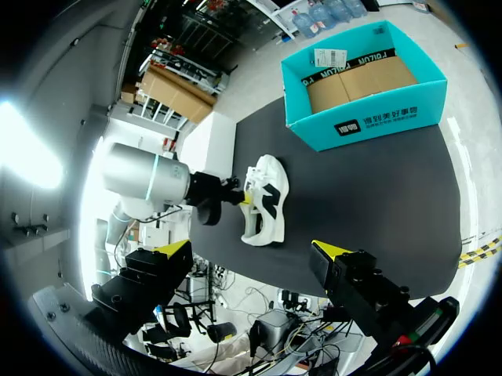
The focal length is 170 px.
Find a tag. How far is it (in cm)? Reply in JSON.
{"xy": [326, 58], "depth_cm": 37.1}
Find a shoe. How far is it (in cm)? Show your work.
Position in the image: (267, 184)
Endpoints: (259, 245), (268, 155)
Apparent span = √((268 - 259)² + (245 - 155)²) = 90 px
Actual span ≈ 27.6 cm
Distance from the camera = focal length × actual span / apparent span = 170 × 27.6 / 90 = 52.1 cm
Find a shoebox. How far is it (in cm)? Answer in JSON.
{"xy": [379, 88], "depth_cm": 31.3}
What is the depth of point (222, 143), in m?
0.729
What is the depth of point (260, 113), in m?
0.694
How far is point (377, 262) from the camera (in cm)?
26.6
